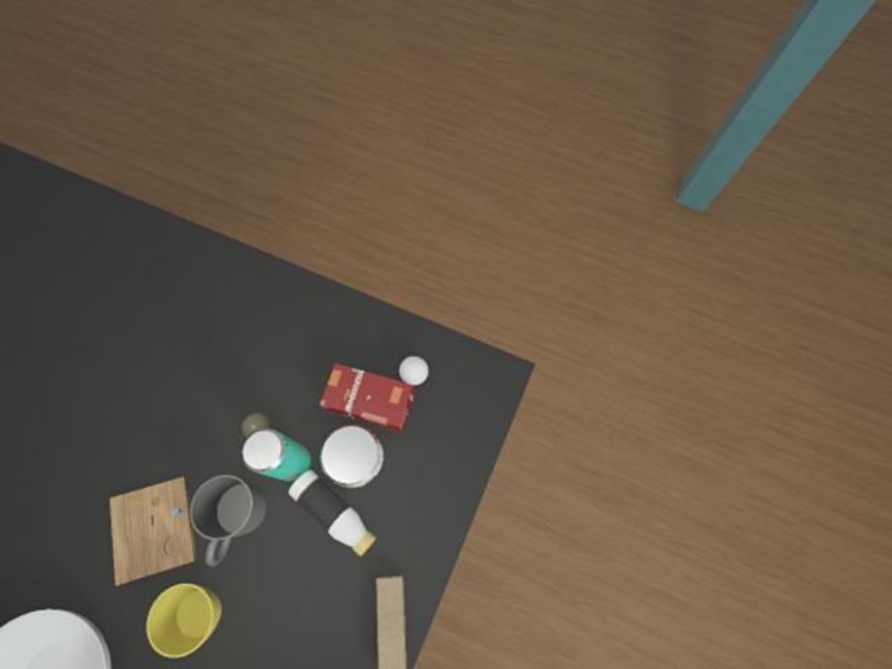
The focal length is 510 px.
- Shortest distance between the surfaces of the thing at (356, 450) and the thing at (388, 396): 1.1 cm
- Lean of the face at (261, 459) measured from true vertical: 90 degrees
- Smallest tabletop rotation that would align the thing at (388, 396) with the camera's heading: 74 degrees
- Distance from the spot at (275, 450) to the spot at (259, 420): 12.7 cm
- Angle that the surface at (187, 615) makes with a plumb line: 90 degrees
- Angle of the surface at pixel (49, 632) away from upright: 62 degrees
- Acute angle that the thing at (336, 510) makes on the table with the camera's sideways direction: 40 degrees
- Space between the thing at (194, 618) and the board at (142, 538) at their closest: 3.4 cm
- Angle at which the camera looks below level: 70 degrees
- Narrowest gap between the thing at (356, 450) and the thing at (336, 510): 0.9 cm
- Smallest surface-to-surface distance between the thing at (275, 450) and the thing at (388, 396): 6.1 cm
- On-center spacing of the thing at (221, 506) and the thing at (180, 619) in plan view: 13.5 cm
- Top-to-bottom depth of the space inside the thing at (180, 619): 4.9 cm
